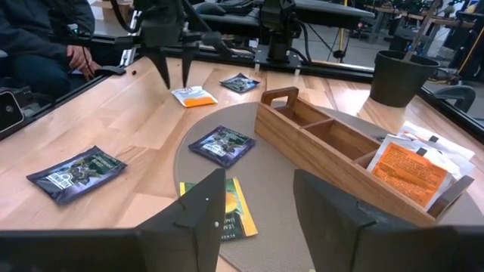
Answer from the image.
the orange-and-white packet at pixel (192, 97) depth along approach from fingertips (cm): 36.8
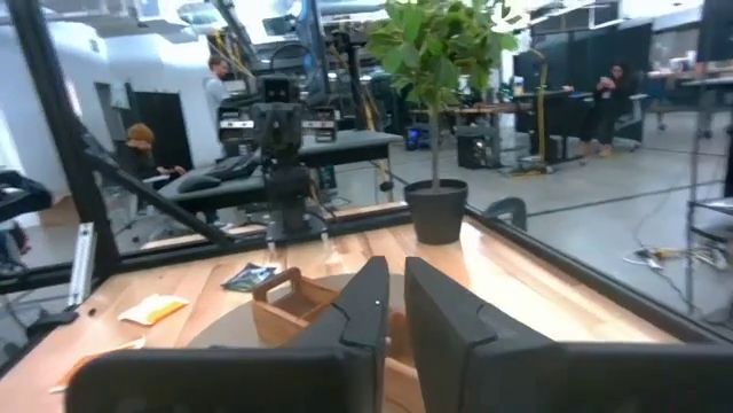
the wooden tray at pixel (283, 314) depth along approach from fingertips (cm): 24.3
